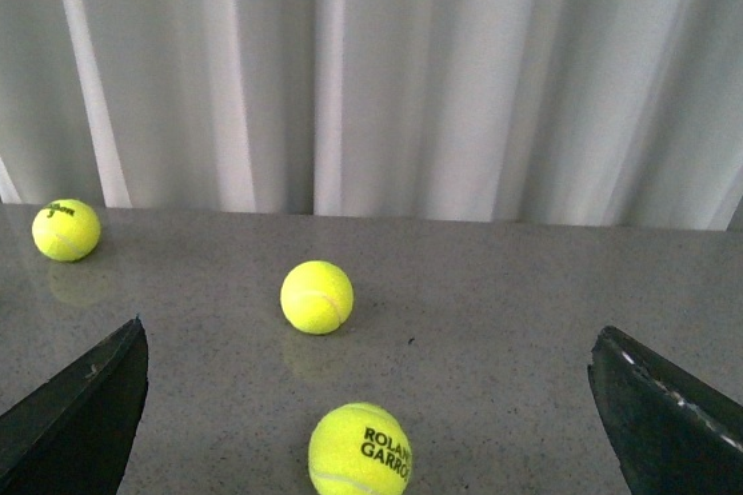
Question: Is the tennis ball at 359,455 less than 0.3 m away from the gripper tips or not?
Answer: Yes

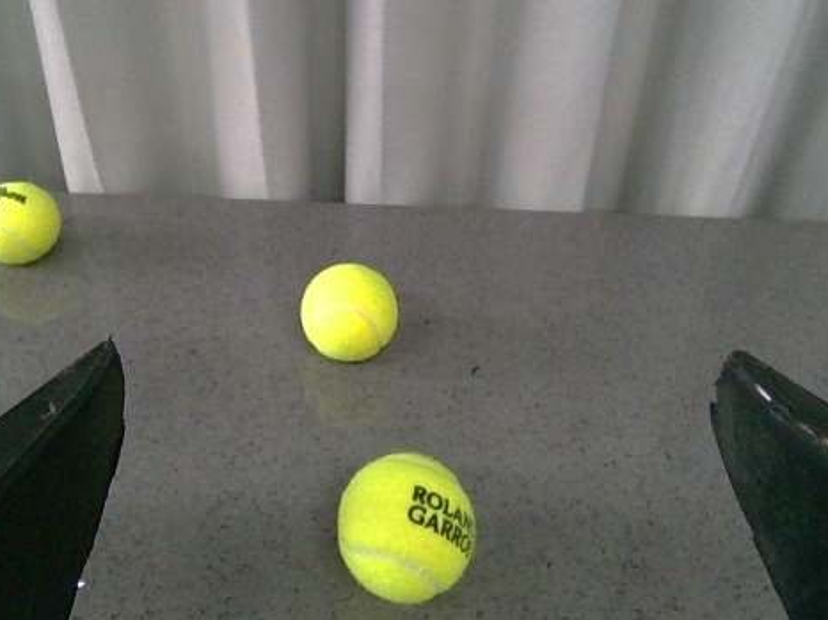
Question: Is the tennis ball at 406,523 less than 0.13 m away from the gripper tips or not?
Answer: No

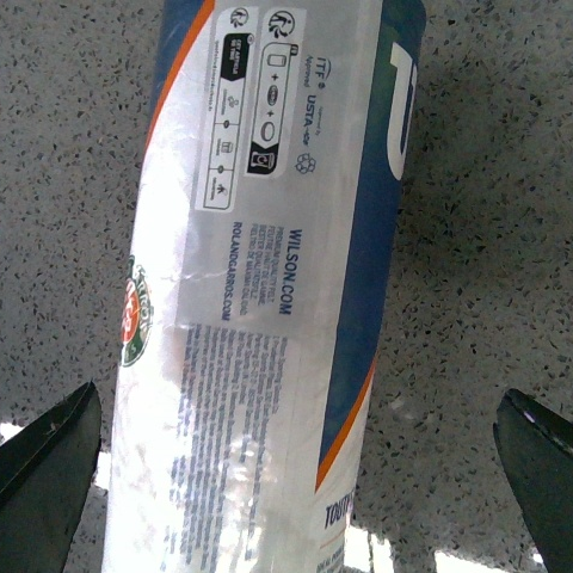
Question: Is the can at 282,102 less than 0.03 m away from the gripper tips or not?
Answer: No

